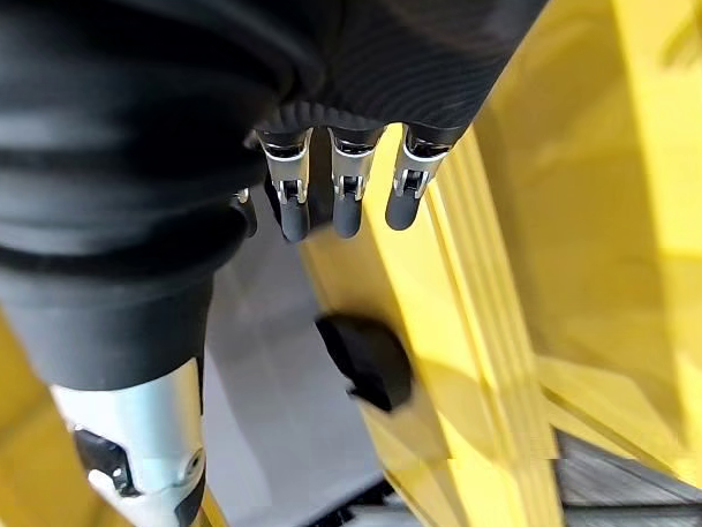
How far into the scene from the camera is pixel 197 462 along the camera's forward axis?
7.9 centimetres

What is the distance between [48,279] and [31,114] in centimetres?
2.1

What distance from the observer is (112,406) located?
6.3 centimetres

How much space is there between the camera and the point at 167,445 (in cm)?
7.1

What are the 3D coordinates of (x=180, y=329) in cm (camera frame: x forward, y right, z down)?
(6.3, -3.0, 1.2)

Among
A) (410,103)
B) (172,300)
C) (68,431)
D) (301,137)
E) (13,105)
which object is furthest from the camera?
(68,431)

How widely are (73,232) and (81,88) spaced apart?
19 millimetres

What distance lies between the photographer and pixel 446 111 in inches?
3.50

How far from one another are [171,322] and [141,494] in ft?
0.139

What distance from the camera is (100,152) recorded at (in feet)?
0.140

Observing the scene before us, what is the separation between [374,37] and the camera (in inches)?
2.52

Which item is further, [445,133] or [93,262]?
[445,133]

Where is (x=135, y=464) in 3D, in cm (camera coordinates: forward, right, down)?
(7.0, -4.4, 4.1)

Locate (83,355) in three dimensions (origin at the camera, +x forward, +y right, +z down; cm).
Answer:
(5.7, -4.4, 1.5)

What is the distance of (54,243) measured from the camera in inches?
1.87

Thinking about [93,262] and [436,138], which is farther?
[436,138]

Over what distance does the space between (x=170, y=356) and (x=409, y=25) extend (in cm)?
7.0

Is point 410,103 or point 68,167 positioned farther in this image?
point 410,103

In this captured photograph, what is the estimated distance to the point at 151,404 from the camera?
0.066 metres

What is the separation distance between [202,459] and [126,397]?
2.9 centimetres

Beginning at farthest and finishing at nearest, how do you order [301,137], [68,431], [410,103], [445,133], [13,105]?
[68,431] > [301,137] > [445,133] > [410,103] > [13,105]

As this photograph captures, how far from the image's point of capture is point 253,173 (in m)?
0.060

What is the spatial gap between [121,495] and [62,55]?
0.264ft
